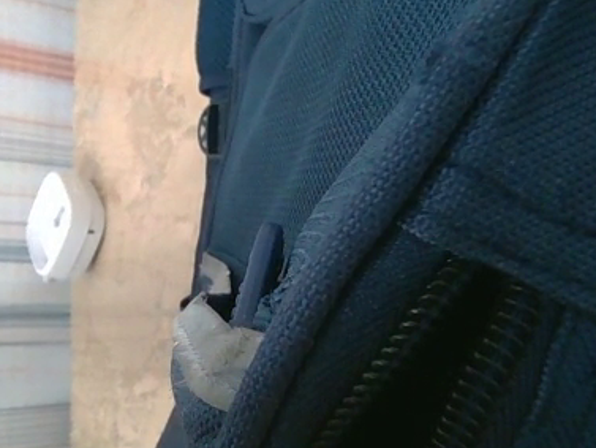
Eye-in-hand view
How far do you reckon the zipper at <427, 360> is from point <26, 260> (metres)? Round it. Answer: About 0.70m.
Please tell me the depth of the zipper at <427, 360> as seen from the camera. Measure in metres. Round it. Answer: About 0.07m.
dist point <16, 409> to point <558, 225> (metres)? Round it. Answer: About 0.72m.
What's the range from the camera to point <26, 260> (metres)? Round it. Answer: About 0.69m.
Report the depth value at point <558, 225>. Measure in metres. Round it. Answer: About 0.07m.
